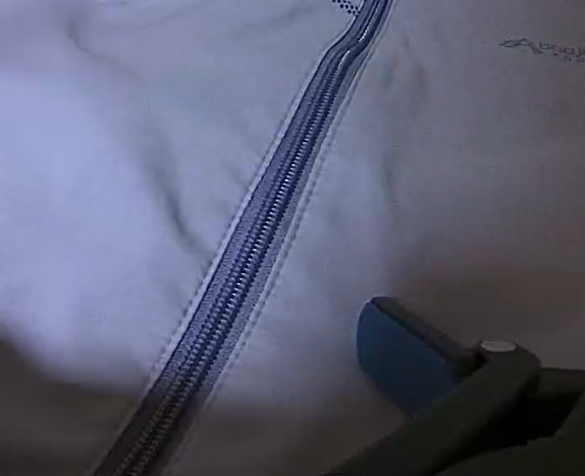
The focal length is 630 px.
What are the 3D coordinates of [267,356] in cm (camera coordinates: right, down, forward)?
(-0.5, 2.7, 14.2)

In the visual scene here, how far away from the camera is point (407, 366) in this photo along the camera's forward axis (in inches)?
4.48

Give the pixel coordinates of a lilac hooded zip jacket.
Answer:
[63,133]

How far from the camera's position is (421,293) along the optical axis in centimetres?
15.8

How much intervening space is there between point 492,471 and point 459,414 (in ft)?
0.050

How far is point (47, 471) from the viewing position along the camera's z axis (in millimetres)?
109

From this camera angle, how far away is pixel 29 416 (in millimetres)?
117

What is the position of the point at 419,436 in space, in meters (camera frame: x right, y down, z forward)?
(0.016, 0.024, 0.074)

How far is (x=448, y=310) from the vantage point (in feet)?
0.505

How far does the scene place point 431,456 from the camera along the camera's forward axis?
70 mm

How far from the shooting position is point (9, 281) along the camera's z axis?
147mm

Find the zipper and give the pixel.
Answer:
[267, 218]

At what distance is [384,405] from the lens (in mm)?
128
